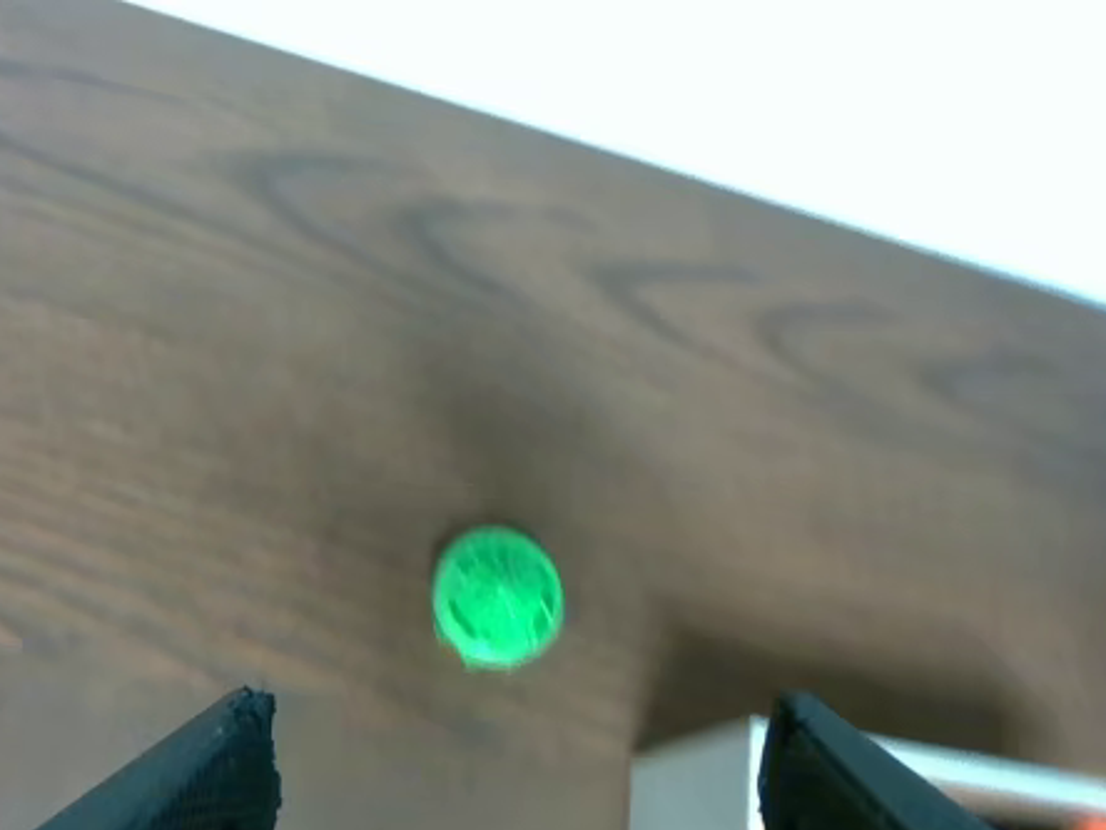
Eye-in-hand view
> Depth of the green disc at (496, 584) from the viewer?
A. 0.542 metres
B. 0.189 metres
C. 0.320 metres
C
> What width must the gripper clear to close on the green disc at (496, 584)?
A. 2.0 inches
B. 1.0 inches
A
